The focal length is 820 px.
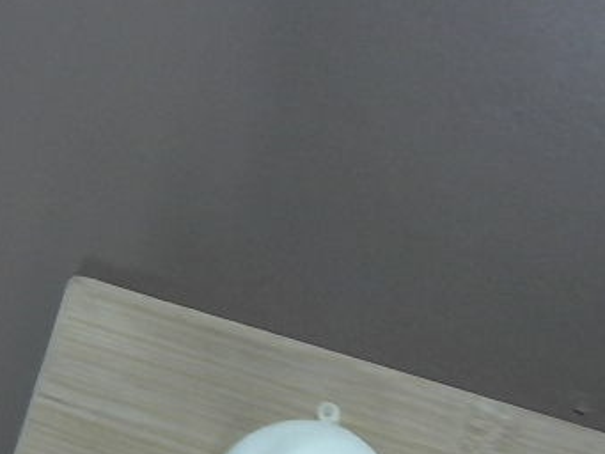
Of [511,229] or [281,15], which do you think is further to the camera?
[281,15]

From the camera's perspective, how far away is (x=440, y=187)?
0.278 meters

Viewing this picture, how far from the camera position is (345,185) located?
11.10 inches

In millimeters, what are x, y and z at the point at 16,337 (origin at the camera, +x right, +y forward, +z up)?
(-101, 288, -39)

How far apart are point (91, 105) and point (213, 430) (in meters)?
0.125

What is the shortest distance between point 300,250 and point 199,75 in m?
0.073

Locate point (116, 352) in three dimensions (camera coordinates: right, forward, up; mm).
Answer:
(-61, 265, -41)

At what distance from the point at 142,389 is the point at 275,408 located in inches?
1.73

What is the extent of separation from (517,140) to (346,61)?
2.53 inches

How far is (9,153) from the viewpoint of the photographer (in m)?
0.299

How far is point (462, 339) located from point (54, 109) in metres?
0.166

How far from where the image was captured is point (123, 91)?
0.298 metres

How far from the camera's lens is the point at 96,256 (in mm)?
289

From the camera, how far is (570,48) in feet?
0.918

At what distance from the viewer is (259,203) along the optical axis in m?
0.285

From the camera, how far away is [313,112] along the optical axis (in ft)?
0.943

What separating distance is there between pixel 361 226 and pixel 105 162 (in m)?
0.094

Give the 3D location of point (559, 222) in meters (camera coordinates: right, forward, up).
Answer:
(0.085, 0.271, 0.001)

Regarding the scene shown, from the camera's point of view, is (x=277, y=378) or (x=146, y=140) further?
(x=146, y=140)

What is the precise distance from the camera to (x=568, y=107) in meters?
0.277
